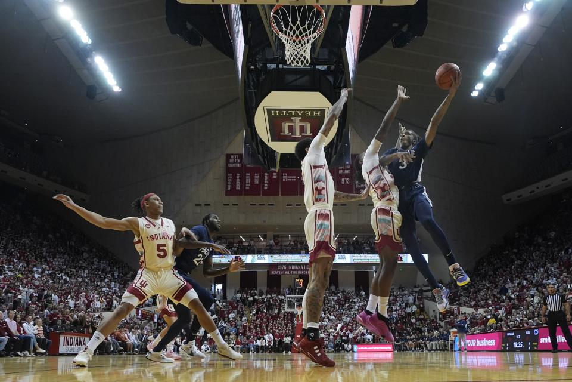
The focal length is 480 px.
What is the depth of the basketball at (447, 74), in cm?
508.6
